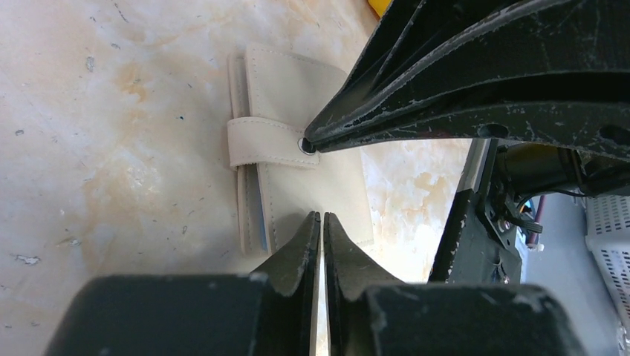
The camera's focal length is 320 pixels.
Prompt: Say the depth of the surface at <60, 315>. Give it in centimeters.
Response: ~9.8 cm

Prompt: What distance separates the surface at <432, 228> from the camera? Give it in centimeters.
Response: ~25.5 cm

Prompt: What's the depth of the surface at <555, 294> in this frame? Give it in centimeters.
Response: ~41.2 cm

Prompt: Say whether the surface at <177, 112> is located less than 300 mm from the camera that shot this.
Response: yes

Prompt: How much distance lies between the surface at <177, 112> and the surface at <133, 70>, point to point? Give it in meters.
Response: ~0.023 m

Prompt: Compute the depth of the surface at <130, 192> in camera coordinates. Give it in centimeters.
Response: ~11.8 cm

